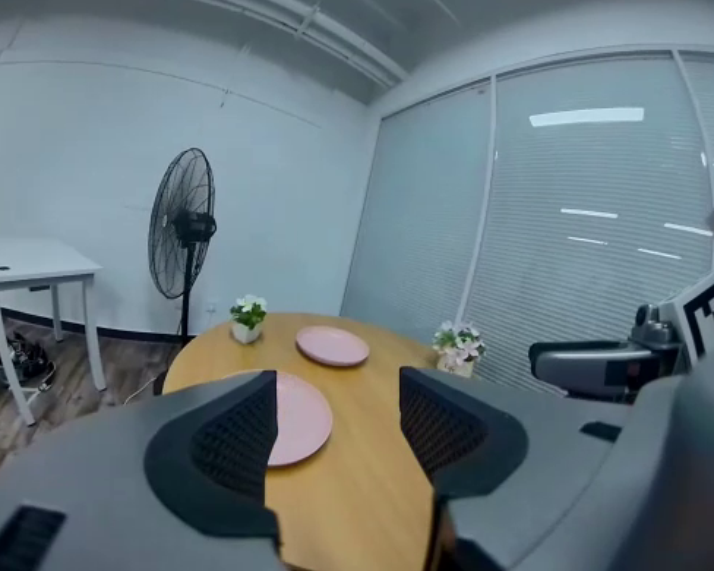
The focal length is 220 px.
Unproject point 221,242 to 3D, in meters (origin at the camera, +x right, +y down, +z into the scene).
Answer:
(-1.029, -0.319, 1.482)

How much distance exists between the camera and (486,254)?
3.499ft

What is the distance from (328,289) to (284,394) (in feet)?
5.013

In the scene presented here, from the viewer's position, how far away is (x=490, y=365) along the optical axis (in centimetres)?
99.6

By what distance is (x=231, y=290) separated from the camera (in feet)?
5.278

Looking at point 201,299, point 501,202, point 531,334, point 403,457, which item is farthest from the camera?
point 201,299

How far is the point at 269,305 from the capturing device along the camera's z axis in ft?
5.844

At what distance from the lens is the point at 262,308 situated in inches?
24.79

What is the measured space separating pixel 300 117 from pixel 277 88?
342mm

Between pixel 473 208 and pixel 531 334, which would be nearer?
pixel 531 334

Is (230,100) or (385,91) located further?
(385,91)

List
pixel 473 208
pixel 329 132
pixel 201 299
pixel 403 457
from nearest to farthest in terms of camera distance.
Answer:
pixel 403 457 < pixel 473 208 < pixel 201 299 < pixel 329 132

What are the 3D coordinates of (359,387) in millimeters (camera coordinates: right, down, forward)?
(8, 278, 578)

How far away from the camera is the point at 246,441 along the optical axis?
6.5 centimetres

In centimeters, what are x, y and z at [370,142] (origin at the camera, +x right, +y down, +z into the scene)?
(15.0, -138.0, 188.6)

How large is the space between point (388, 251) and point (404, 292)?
35.1 centimetres

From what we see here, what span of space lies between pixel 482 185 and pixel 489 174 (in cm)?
7.0

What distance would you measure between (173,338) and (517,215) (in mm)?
2467

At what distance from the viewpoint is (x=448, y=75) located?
1.240 metres

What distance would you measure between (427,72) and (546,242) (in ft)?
5.770

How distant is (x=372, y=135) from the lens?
74.01 inches

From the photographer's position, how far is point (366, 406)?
50.8 centimetres

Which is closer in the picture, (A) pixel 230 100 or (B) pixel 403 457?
(B) pixel 403 457
